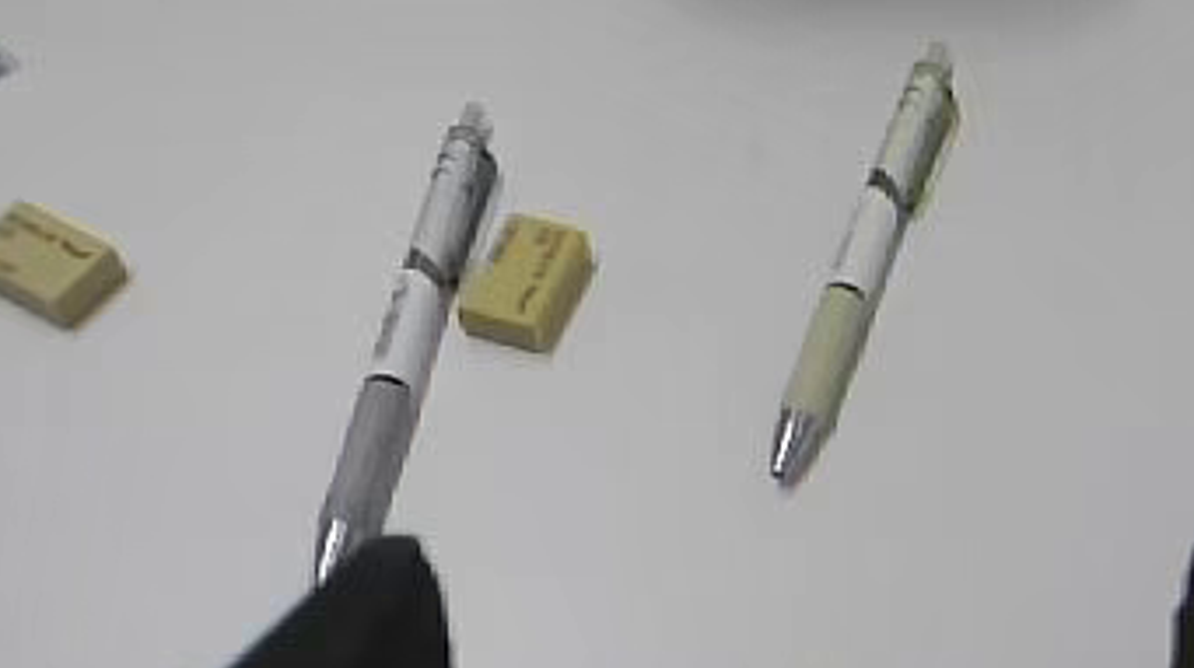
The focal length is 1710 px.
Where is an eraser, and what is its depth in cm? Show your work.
Position in the image: (33, 257)
Opposite edges: (24, 306), (66, 222)
Size in the image = √((66 − 24)² + (306 − 222)²) = 94 px
Real size ≈ 2.4 cm
Distance = focal length × real size / size in the image = 1710 × 2.4 / 94 = 43.7 cm
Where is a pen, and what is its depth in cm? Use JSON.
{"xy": [926, 110], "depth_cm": 45.3}
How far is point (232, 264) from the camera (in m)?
0.433
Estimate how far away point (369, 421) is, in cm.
39.3
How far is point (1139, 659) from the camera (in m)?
0.367
